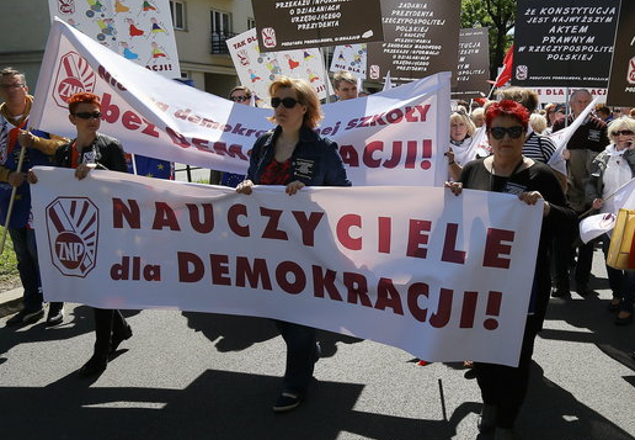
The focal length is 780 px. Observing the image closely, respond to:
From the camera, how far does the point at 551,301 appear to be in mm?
7364

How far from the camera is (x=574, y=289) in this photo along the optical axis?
7.92 meters

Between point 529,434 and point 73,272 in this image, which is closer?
point 529,434

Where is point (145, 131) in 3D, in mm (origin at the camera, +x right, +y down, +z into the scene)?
(-1416, -735, 6522)

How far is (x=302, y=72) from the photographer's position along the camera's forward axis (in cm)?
1167

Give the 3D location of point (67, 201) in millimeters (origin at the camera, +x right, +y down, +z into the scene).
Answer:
(-1685, -127, 5359)

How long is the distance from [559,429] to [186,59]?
32.0m

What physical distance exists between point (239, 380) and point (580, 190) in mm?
4724

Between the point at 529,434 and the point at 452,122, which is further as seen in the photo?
the point at 452,122

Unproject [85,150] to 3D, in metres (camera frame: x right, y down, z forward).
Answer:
(-1.61, -0.48, 5.52)

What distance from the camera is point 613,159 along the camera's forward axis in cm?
722

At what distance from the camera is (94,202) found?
530 cm

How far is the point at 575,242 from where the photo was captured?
8.09m

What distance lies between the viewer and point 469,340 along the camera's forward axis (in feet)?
13.6

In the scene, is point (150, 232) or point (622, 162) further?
point (622, 162)

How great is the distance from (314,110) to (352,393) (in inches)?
70.8

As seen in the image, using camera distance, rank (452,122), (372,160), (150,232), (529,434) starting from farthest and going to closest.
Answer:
(452,122), (372,160), (150,232), (529,434)

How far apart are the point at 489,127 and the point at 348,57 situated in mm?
10820

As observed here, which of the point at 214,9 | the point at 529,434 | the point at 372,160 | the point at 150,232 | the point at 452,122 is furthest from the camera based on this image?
the point at 214,9

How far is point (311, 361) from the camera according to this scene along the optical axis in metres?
4.87

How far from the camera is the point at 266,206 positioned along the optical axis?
484cm

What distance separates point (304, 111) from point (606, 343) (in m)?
3.10

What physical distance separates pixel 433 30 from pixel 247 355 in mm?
7183
